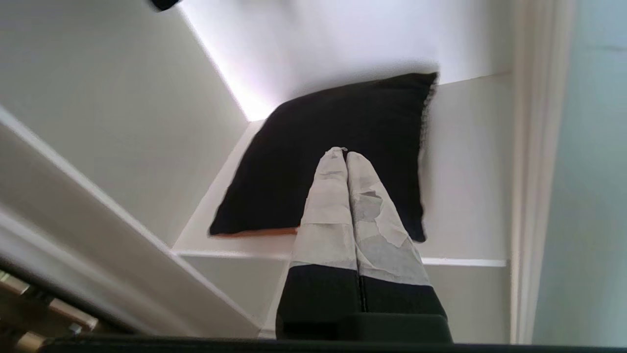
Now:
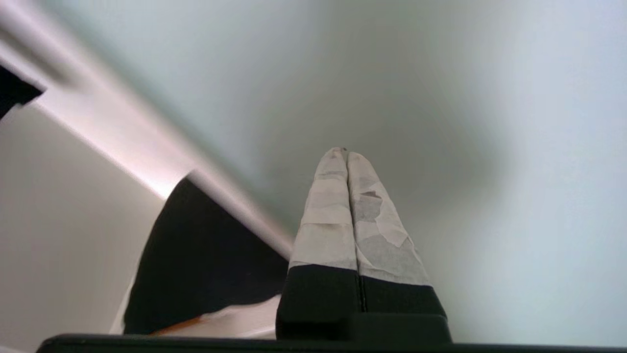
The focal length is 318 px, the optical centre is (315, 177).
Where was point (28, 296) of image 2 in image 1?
[130, 171]
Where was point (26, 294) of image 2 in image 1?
[130, 169]
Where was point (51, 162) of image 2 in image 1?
[167, 56]
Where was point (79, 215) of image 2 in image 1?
[179, 113]
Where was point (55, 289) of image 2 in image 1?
[150, 172]
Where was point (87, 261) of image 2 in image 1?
[178, 157]
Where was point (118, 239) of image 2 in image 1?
[204, 147]
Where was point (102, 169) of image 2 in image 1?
[204, 77]
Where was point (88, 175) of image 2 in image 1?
[193, 79]
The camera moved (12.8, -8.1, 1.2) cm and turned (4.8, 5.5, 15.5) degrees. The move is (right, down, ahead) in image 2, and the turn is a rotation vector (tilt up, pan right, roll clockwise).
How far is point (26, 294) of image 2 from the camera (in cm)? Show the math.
In image 1: (130, 169)
Lens distortion: small
Corrected for the turn = (130, 169) rotated by (-4.8, -5.5, -15.5) degrees = (94, 253)
Disparity in x = 94 − 26 = 68 px
Pixels from centre = 94 − 315 = -221 px
Depth = (focal length × move right − pixels from centre × move ahead) / disparity = (318 × 12.8 − (-221) × 1.2) / 68 = (4070.4 − (-265.2)) / 68 = 4335.6 / 68 = 63.8 cm
